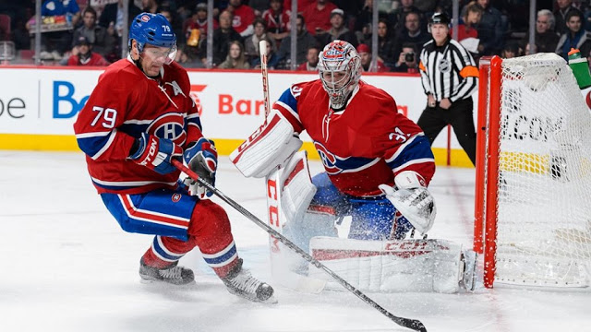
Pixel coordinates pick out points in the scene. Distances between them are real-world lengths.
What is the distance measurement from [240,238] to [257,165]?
1638 millimetres

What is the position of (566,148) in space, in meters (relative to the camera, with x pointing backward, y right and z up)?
(-6.73, 0.97, 0.06)

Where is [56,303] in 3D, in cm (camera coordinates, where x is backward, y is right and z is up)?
(-589, -75, -43)

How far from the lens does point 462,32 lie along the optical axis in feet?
43.6

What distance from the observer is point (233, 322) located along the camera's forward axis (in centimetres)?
552

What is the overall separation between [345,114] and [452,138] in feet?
23.2

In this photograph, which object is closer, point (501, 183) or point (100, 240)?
point (501, 183)

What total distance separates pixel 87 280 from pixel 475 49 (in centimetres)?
719

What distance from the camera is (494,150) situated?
20.8 feet

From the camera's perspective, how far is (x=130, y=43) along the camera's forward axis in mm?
5999

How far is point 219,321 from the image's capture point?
554cm

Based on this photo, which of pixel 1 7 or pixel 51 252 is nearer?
pixel 51 252

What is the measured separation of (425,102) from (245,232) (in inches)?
204

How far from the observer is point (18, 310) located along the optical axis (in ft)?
18.7

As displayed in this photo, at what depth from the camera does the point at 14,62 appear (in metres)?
14.4

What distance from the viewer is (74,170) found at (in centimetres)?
1218

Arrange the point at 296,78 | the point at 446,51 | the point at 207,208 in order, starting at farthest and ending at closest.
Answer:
the point at 296,78 → the point at 446,51 → the point at 207,208

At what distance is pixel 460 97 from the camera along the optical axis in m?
11.4

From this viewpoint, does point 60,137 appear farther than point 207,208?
Yes

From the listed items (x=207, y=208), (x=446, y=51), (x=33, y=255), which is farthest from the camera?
(x=446, y=51)

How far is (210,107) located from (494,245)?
25.2 ft

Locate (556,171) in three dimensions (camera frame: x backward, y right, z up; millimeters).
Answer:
(-6748, 940, -18)

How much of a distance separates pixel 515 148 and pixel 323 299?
1.16 metres
